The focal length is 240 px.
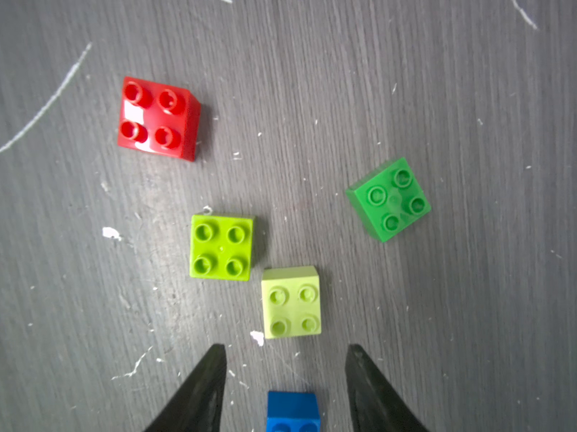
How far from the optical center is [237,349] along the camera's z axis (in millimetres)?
153

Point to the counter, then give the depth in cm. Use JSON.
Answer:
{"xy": [521, 261], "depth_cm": 15.2}

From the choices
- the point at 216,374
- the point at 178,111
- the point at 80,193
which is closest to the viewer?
the point at 216,374

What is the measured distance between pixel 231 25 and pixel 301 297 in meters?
0.14

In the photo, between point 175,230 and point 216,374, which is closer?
point 216,374

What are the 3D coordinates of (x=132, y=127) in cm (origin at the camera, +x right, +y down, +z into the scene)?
(-7.6, -4.1, 12.1)

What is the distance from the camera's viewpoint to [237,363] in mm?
154

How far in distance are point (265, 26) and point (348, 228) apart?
0.385 feet

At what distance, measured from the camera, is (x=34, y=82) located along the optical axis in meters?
0.14

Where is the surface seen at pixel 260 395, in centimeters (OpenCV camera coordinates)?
(-1.8, 10.8, 15.7)

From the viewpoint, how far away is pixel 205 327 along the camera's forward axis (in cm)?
15.1

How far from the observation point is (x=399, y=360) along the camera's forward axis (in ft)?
0.51

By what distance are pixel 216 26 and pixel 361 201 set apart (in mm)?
119

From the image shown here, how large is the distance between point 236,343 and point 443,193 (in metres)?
0.15

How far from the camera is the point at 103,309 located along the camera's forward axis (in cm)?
14.9

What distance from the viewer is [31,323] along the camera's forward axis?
0.488ft

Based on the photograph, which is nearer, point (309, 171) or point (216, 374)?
point (216, 374)

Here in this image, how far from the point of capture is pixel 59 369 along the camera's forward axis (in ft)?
0.50
